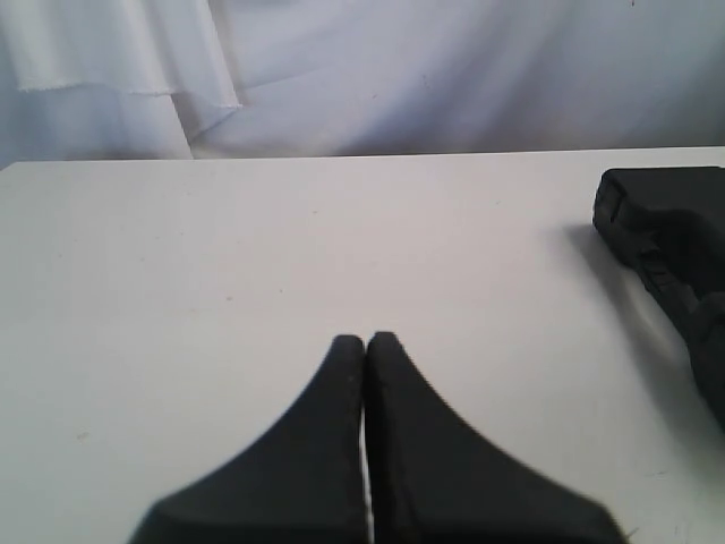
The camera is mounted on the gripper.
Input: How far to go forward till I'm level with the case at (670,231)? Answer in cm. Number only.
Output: 30.5
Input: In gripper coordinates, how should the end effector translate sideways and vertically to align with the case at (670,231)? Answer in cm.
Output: right: 23.4 and down: 6.8
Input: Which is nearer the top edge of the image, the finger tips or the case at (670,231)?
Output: the case at (670,231)
